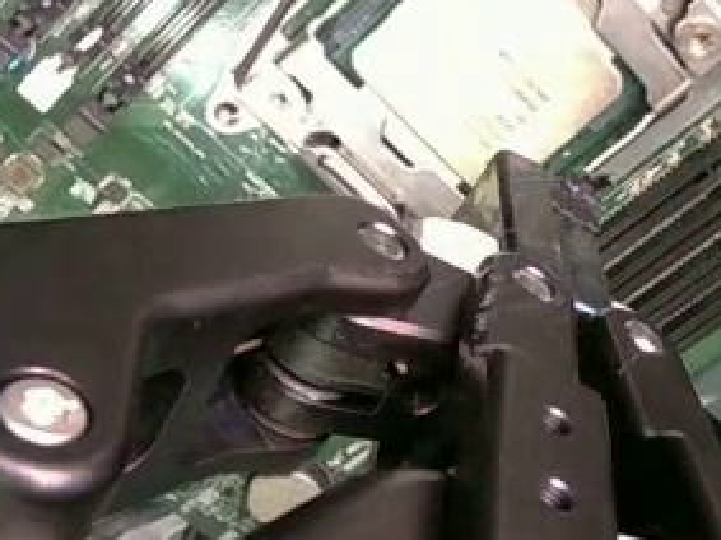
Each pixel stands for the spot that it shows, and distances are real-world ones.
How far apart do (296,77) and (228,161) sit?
0.03 m

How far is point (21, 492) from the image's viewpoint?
0.227ft

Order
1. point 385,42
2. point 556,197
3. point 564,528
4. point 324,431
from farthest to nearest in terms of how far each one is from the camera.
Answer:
point 385,42 > point 556,197 > point 324,431 > point 564,528

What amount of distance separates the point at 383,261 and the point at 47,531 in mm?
51

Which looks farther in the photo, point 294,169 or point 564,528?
point 294,169

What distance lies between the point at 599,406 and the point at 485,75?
10.9 cm

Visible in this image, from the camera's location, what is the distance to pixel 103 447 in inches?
2.90

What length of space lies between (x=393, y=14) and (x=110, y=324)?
12.3cm

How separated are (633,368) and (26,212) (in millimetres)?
159

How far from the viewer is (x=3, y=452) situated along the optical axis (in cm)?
6.9

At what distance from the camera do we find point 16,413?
7.3 cm

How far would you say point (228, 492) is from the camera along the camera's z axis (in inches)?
10.48

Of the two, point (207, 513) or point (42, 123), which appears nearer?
point (42, 123)

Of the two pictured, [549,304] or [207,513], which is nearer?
[549,304]

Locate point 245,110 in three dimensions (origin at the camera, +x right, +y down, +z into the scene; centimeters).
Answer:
(-2.3, -3.3, 21.2)

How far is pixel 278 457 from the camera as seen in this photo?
0.12m

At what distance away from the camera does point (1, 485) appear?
0.07 metres

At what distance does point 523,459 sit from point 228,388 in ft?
0.13

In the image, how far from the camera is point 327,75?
20.0cm

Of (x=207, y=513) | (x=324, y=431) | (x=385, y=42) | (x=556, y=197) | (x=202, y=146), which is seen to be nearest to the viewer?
(x=324, y=431)

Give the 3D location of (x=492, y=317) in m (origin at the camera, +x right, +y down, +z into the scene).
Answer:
(0.015, 0.005, 0.114)

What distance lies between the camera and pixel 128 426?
7.7 centimetres

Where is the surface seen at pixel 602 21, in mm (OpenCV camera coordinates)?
(46, -47, 188)
